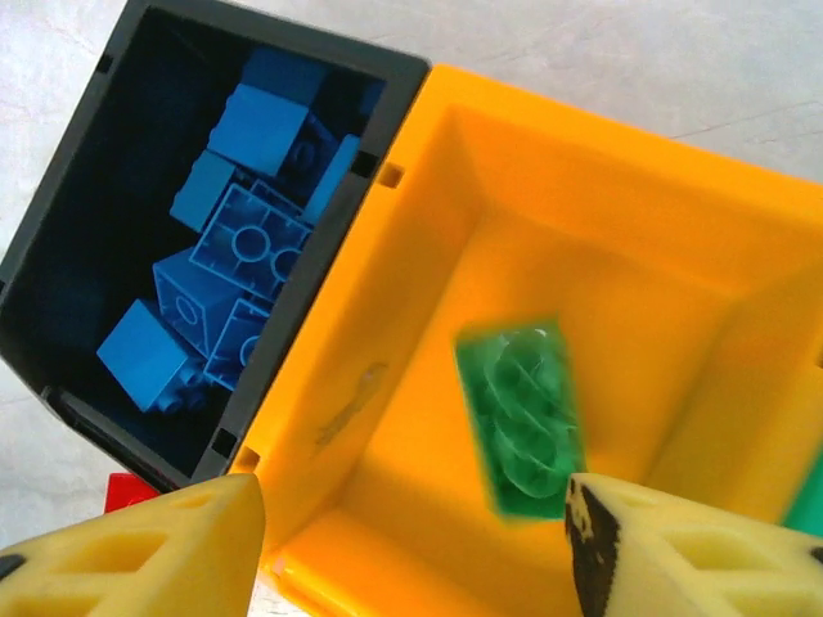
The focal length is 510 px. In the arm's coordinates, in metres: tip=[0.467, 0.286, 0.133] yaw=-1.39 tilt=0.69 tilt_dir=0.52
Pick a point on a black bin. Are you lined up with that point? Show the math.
Black bin: at (323, 270)
Going straight down, the gripper lands at: (474, 459)
Offset right in the image ≈ -0.034 m
Offset up in the image ≈ 0.055 m
Image right, in the arm's axes = (cos(yaw), sin(yaw)) = (cos(-1.39), sin(-1.39)) = (0.180, -0.984)
Image up, in the arm's axes = (-sin(yaw), cos(yaw)) = (0.984, 0.180)
Move = offset right * image right + offset up * image up = -0.034 * (0.180, -0.984) + 0.055 * (0.984, 0.180) = (0.048, 0.043) m
Goal = tip + move = (0.467, 0.286) + (0.048, 0.043) = (0.515, 0.329) m
Length of the move = sqrt(0.048^2 + 0.043^2) = 0.064 m
Lined up (within 0.02 m)? 0.064 >= 0.02, so no
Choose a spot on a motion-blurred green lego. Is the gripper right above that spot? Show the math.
Motion-blurred green lego: at (524, 417)
Going straight down, the gripper lands at: (474, 459)
Offset right in the image ≈ 0.017 m
Offset up in the image ≈ 0.013 m
Image right, in the arm's axes = (cos(yaw), sin(yaw)) = (cos(-1.39), sin(-1.39)) = (0.180, -0.984)
Image up, in the arm's axes = (-sin(yaw), cos(yaw)) = (0.984, 0.180)
Move = offset right * image right + offset up * image up = 0.017 * (0.180, -0.984) + 0.013 * (0.984, 0.180) = (0.016, -0.014) m
Goal = tip + move = (0.467, 0.286) + (0.016, -0.014) = (0.483, 0.272) m
Length of the move = sqrt(0.016^2 + (-0.014)^2) = 0.021 m
Lined up (within 0.02 m)? 0.021 >= 0.02, so no
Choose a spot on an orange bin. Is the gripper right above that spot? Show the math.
Orange bin: at (374, 387)
Going straight down, the gripper lands at: (474, 459)
Offset right in the image ≈ -0.036 m
Offset up in the image ≈ 0.024 m
Image right, in the arm's axes = (cos(yaw), sin(yaw)) = (cos(-1.39), sin(-1.39)) = (0.180, -0.984)
Image up, in the arm's axes = (-sin(yaw), cos(yaw)) = (0.984, 0.180)
Move = offset right * image right + offset up * image up = -0.036 * (0.180, -0.984) + 0.024 * (0.984, 0.180) = (0.017, 0.040) m
Goal = tip + move = (0.467, 0.286) + (0.017, 0.040) = (0.484, 0.326) m
Length of the move = sqrt(0.017^2 + 0.040^2) = 0.043 m
Lined up (within 0.02 m)? 0.043 >= 0.02, so no
